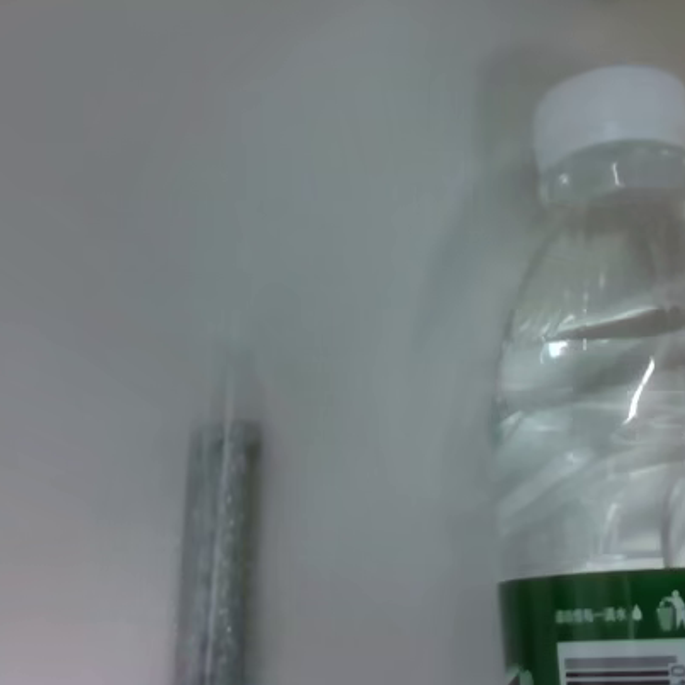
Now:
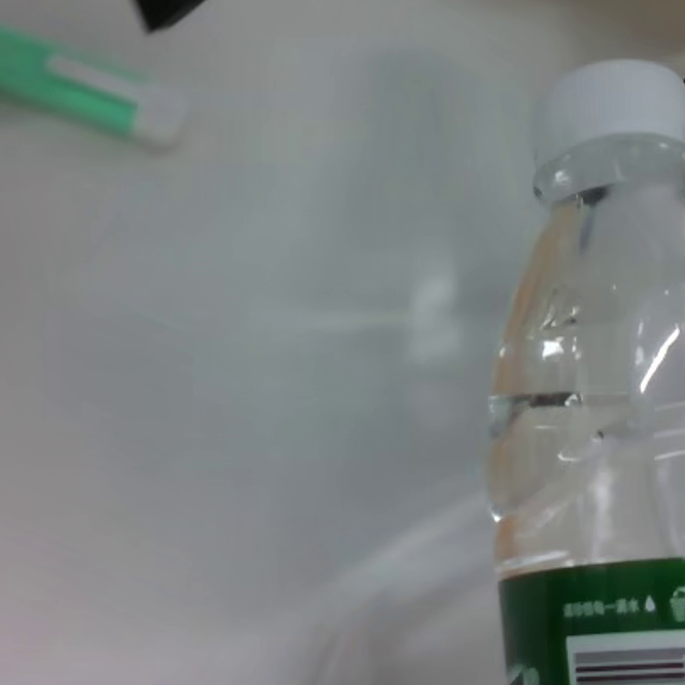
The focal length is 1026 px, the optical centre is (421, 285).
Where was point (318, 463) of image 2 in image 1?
[161, 183]
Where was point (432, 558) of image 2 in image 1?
[316, 257]
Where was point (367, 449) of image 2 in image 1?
[217, 156]
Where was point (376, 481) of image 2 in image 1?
[234, 189]
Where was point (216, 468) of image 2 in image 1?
[39, 212]
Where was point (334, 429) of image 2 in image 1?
[172, 142]
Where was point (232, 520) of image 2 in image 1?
[69, 265]
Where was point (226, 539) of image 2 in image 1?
[67, 286]
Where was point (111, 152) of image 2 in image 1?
out of view
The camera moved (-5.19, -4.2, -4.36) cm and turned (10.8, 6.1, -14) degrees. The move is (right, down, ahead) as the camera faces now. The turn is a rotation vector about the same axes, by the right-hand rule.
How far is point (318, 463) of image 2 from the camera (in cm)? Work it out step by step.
In image 1: (161, 183)
Lens distortion: small
Without the rotation = (161, 183) rotated by (-10.8, -6.1, 14) degrees = (54, 300)
Shift in x = 54 - 318 = -264 px
Pixels from centre = 54 - 421 = -367 px
Depth = (focal length * move right - pixels from centre * move ahead) / shift = (1026 * (-5.19) - (-367) * (-4.36)) / (-264) = (-5324.94 - 1600.12) / (-264) = -6925.06 / (-264) = 26.2 cm
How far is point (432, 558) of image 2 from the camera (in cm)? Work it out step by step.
In image 1: (316, 257)
Lens distortion: small
Without the rotation = (316, 257) rotated by (-10.8, -6.1, 14) degrees = (189, 412)
Shift in x = 189 - 432 = -243 px
Pixels from centre = 189 - 421 = -232 px
Depth = (focal length * move right - pixels from centre * move ahead) / shift = (1026 * (-5.19) - (-232) * (-4.36)) / (-243) = (-5324.94 - 1011.52) / (-243) = -6336.46 / (-243) = 26.1 cm
